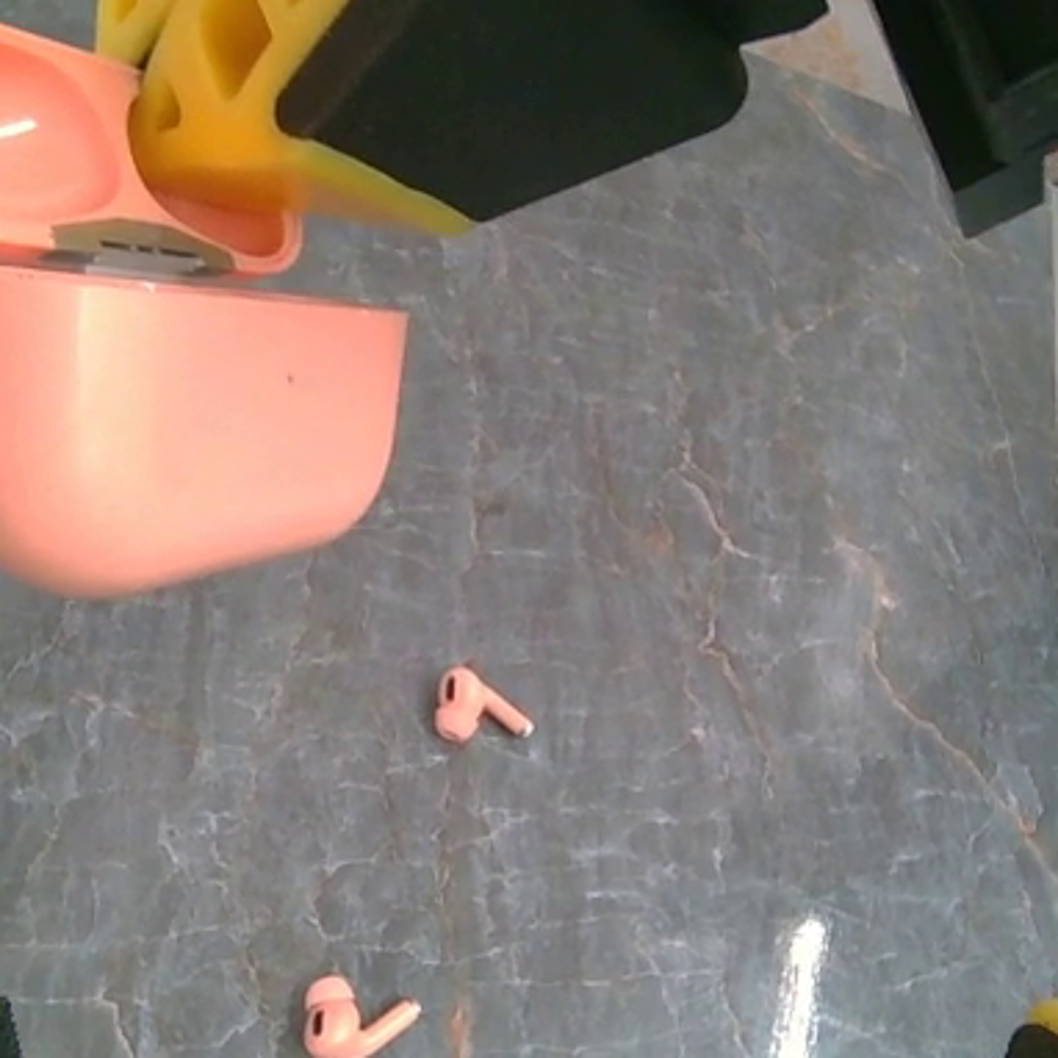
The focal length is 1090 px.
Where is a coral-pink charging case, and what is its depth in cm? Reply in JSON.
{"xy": [150, 422], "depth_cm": 9.6}
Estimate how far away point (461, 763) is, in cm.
34.6
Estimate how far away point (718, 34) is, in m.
0.117
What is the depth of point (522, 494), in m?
0.404
